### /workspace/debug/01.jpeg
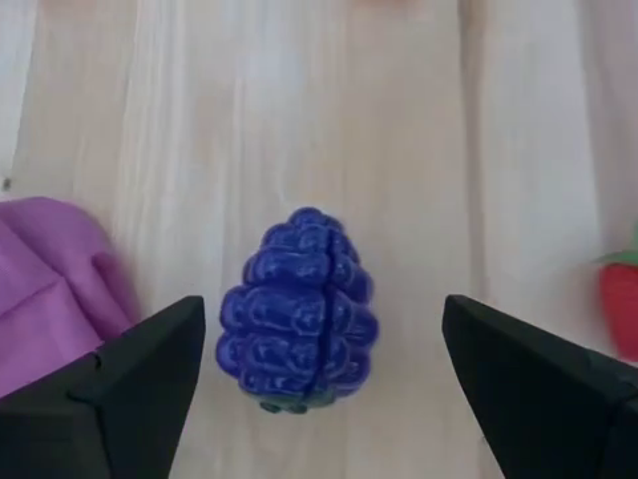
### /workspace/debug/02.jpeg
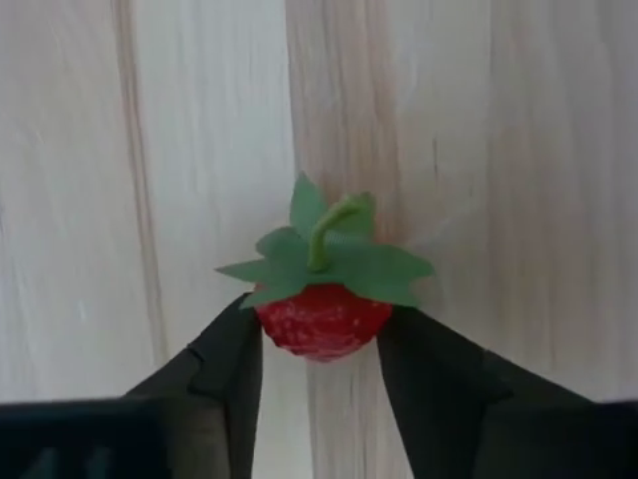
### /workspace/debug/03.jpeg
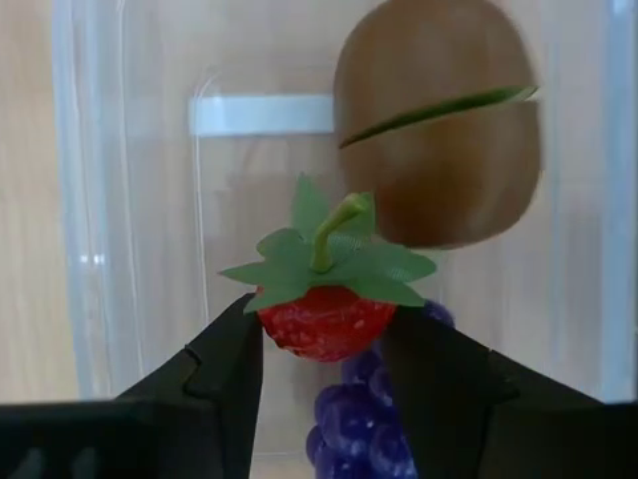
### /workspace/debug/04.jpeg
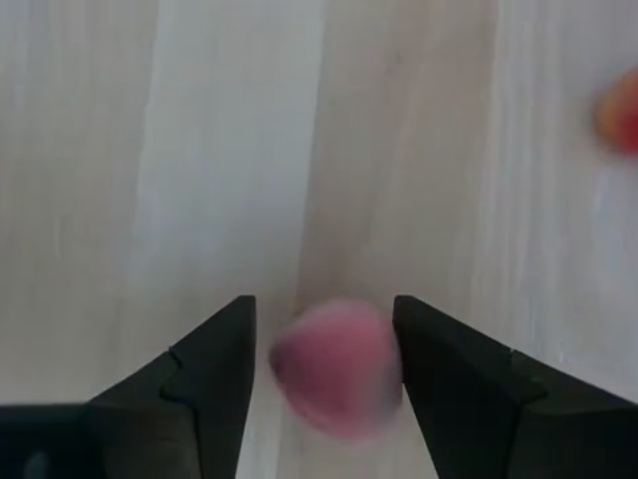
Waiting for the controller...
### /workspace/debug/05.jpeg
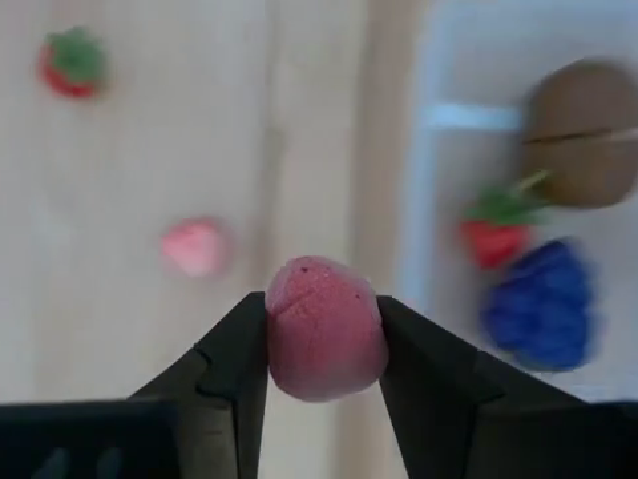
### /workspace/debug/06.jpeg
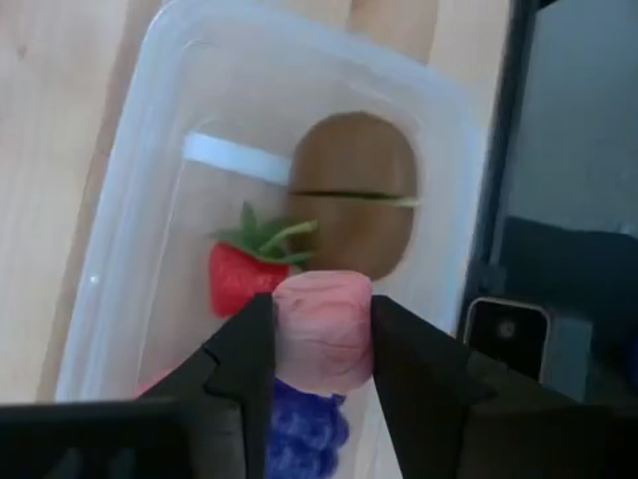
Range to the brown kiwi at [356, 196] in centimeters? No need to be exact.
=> around 16 cm
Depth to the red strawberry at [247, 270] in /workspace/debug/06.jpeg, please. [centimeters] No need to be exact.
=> around 15 cm
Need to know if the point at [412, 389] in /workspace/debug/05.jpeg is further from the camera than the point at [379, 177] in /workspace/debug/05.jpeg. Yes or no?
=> no
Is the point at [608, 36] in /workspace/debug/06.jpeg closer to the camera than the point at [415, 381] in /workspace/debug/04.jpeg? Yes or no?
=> no
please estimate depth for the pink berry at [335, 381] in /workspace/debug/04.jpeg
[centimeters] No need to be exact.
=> around 10 cm
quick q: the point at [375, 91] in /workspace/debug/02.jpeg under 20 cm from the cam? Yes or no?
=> yes
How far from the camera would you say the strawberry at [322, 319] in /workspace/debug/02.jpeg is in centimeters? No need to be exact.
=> around 9 cm
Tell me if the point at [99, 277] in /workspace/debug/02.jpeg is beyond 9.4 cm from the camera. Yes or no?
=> yes
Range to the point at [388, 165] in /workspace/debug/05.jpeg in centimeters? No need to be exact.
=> around 22 cm
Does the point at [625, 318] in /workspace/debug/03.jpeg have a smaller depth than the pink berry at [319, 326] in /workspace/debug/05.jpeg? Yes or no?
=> no
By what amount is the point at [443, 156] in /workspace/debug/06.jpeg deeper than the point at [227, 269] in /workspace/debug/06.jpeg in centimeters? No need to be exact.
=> around 7 cm
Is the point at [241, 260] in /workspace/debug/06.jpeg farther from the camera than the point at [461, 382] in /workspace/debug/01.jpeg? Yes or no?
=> yes
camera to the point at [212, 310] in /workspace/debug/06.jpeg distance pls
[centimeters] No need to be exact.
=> around 18 cm
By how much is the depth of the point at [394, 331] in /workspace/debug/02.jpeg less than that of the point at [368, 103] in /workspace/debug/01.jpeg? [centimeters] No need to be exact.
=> 8 cm
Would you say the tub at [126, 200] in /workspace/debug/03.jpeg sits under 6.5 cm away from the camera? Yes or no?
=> no
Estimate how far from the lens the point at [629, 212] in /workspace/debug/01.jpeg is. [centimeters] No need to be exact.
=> around 17 cm
